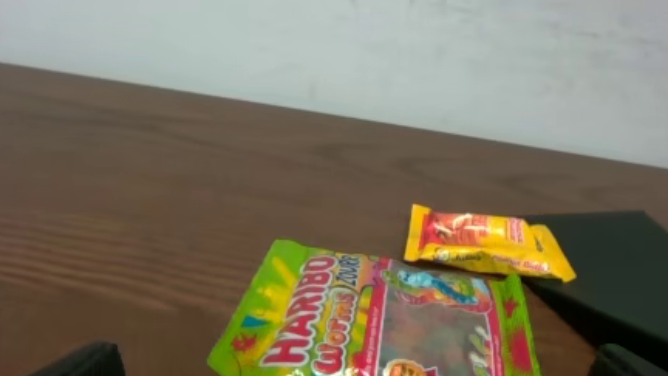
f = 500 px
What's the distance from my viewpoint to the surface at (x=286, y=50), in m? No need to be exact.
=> 0.58 metres
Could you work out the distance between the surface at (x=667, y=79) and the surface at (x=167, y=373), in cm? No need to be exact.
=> 59 centimetres
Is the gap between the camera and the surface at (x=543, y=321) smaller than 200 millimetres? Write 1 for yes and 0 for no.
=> 0
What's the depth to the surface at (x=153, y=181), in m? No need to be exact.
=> 0.45 metres
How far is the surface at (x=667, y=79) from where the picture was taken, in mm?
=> 552 millimetres
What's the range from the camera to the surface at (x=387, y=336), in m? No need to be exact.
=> 0.30 metres
